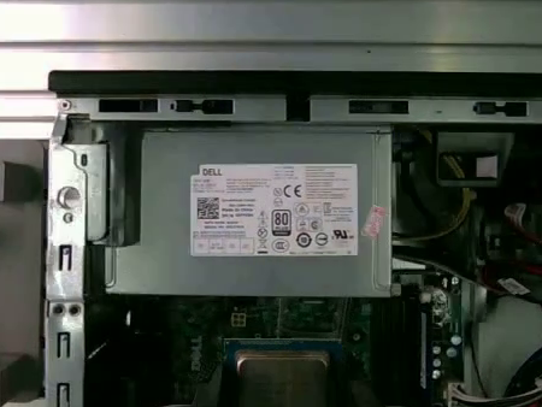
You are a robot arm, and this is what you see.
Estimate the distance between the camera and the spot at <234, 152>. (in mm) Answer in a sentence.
Its depth is about 222 mm.
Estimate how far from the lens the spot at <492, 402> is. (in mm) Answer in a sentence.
It's roughly 321 mm from the lens.
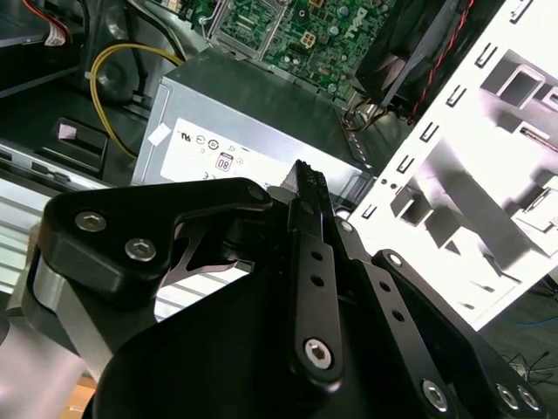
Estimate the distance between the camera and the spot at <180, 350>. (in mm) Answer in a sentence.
Its depth is about 62 mm.
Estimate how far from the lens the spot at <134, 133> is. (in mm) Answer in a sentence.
It's roughly 330 mm from the lens.
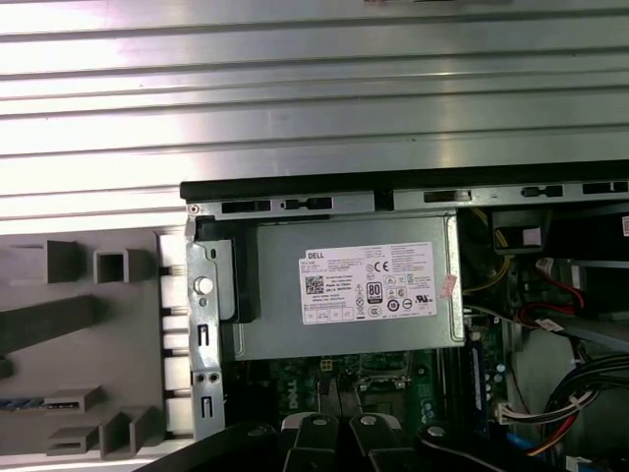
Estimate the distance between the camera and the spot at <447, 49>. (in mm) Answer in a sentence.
Its depth is about 393 mm.
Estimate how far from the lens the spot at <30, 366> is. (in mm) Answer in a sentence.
It's roughly 367 mm from the lens.
